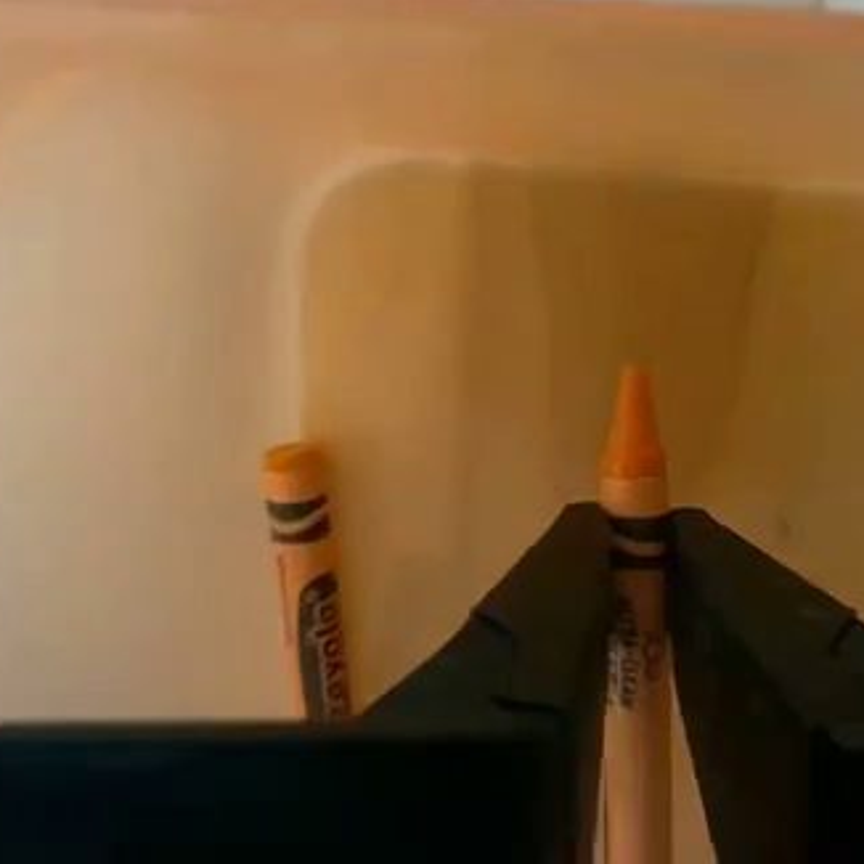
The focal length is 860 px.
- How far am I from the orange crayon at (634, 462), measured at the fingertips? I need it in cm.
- 1.5 centimeters
